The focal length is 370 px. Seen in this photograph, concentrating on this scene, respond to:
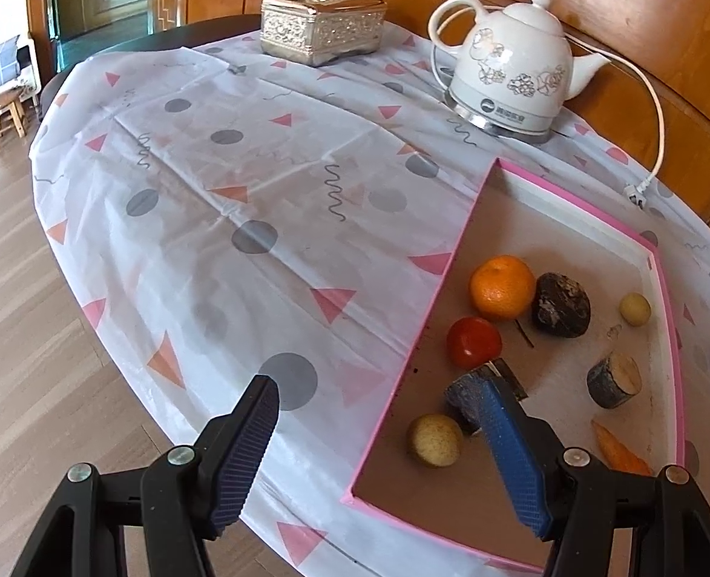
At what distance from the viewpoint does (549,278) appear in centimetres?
22.0

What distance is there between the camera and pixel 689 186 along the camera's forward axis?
14.45 inches

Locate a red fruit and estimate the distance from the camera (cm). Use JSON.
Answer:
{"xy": [474, 342], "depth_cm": 18.4}

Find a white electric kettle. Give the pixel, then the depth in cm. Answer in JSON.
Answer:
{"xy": [514, 73], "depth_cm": 34.2}

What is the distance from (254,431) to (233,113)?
1.142 ft

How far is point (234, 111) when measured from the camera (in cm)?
34.7

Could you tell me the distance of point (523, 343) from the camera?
0.21 meters

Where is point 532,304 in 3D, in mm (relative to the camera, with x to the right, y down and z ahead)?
(115, 11, 222)

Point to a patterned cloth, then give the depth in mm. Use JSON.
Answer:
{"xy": [235, 200], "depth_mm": 256}

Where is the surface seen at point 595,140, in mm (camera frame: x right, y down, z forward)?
(343, -214, 423)

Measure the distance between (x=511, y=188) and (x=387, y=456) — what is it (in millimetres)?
259

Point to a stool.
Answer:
(2,101)

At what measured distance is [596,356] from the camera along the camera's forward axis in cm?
21.6

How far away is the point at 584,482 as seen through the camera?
2.38 inches

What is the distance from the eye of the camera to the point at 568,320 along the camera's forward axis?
0.677ft

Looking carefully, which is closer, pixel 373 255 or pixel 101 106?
pixel 373 255

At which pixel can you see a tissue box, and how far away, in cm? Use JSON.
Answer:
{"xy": [323, 25], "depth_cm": 40.9}

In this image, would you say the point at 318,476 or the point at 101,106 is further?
the point at 101,106

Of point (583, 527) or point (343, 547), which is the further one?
point (343, 547)

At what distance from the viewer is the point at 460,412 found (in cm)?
16.6

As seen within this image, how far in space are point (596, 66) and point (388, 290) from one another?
0.41 m

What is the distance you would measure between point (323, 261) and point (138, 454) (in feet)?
2.05

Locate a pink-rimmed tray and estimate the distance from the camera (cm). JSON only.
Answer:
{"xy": [562, 229], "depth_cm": 29.6}
